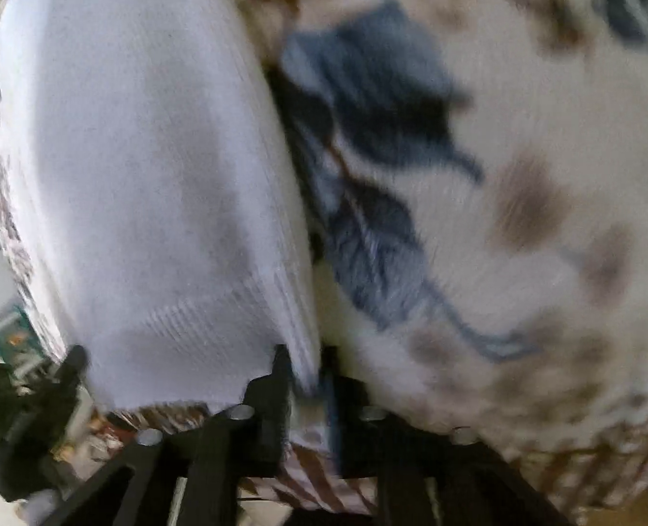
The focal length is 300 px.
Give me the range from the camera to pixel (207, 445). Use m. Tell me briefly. Pixel (207, 445) appears at a camera distance of 0.060m.
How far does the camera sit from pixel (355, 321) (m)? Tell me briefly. The depth of pixel (355, 321) is 0.105m.
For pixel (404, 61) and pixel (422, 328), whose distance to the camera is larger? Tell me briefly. Depth comparison of pixel (404, 61) and pixel (422, 328): the farther is pixel (422, 328).
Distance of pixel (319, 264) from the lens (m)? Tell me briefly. The estimated depth of pixel (319, 264) from the camera is 0.101m.
